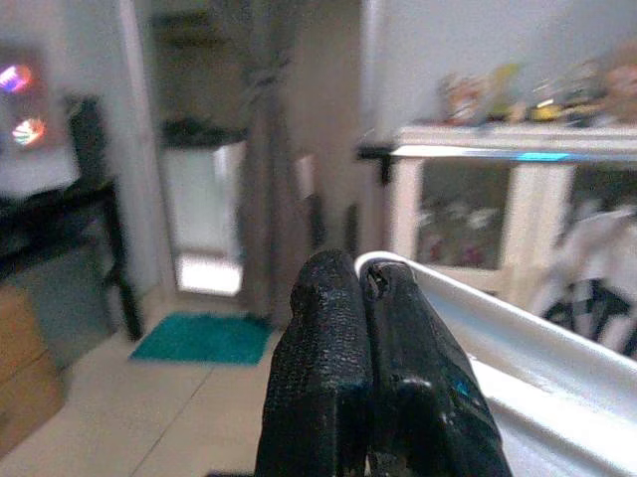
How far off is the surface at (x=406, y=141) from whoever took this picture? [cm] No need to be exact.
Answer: 100 cm
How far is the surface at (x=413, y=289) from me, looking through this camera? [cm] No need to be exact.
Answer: 7 cm
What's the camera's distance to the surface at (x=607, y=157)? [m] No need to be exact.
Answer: 0.51 m
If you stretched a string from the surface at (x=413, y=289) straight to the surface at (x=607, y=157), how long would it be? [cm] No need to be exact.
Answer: 56 cm
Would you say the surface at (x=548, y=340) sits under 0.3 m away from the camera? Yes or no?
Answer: Yes
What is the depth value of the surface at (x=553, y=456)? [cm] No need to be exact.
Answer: 10 cm
